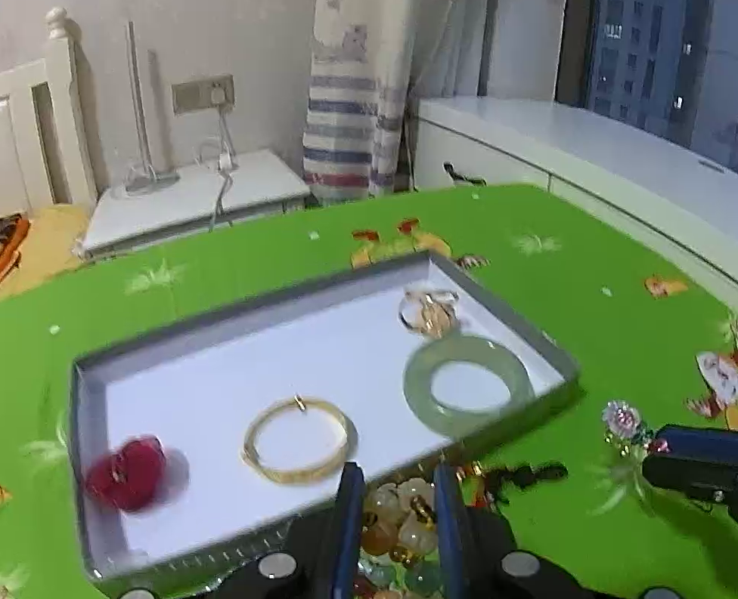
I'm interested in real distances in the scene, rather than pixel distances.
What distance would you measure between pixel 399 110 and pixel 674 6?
65.8cm

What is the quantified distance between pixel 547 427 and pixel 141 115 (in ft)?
4.152

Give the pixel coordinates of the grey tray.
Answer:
[160, 547]

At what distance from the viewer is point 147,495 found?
20.9 centimetres

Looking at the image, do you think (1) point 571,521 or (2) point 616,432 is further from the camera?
(1) point 571,521

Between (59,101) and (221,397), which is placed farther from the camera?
(59,101)

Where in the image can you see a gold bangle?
(300,441)

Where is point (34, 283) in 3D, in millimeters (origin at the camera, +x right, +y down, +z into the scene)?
(-700, -60, 795)

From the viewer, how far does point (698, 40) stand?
67.1 cm

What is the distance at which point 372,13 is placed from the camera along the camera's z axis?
0.928 m

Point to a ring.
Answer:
[429, 307]

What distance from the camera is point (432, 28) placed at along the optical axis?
2.646 ft

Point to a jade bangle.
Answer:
[466,383]

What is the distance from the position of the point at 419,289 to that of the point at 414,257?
2.6 centimetres

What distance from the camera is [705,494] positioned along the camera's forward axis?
0.142m

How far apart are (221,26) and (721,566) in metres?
1.443

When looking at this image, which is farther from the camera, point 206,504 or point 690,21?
point 690,21

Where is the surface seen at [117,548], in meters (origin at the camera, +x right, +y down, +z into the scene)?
(-0.134, 0.122, 0.191)

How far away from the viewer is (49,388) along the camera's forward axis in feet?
0.970

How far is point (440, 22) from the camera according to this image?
80.4 centimetres

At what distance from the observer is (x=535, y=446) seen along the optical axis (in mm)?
252
